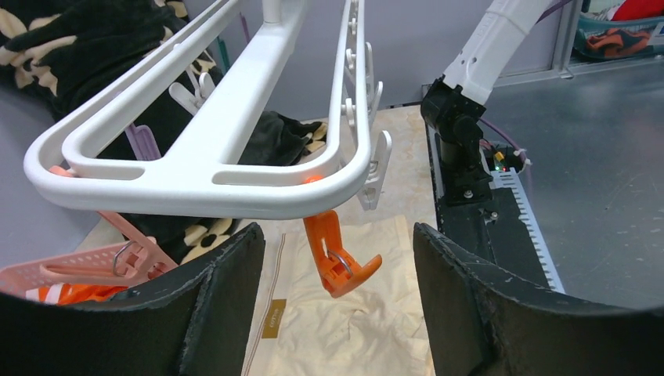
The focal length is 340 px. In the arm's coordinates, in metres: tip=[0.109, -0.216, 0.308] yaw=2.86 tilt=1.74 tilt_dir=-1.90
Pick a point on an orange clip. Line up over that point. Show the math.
Orange clip: pixel (342, 273)
Where the gripper would land: below the picture
Offset right in the picture ≈ 0.001 m
Offset up in the picture ≈ -0.016 m (measured parallel to the ground, though from here the point appears above the landing spot)
Picture right, in the arm's axes = (cos(yaw), sin(yaw)) = (cos(2.86), sin(2.86)) = (-0.961, 0.278)
Picture up, in the arm's axes = (-sin(yaw), cos(yaw)) = (-0.278, -0.961)
Move = offset right × picture right + offset up × picture up = 0.001 × (-0.961, 0.278) + (-0.016) × (-0.278, -0.961) = (0.003, 0.016) m
Goal = tip + move = (0.109, -0.216) + (0.003, 0.016) = (0.112, -0.200) m
Distance to move = √(0.003² + 0.016²) = 0.016 m
Already lined up (within 0.02 m)? 0.016 < 0.02, so yes
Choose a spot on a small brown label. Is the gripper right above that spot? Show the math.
Small brown label: pixel (277, 305)
Where the gripper would land: below the picture
Offset right in the picture ≈ -0.166 m
Offset up in the picture ≈ 0.153 m
Picture right, in the arm's axes = (cos(yaw), sin(yaw)) = (cos(2.86), sin(2.86)) = (-0.961, 0.278)
Picture up, in the arm's axes = (-sin(yaw), cos(yaw)) = (-0.278, -0.961)
Move = offset right × picture right + offset up × picture up = -0.166 × (-0.961, 0.278) + 0.153 × (-0.278, -0.961) = (0.117, -0.193) m
Goal = tip + move = (0.109, -0.216) + (0.117, -0.193) = (0.226, -0.409) m
Distance to move = √(0.117² + (-0.193)²) = 0.226 m
Lined up (within 0.02 m)? 0.226 ≥ 0.02, so no
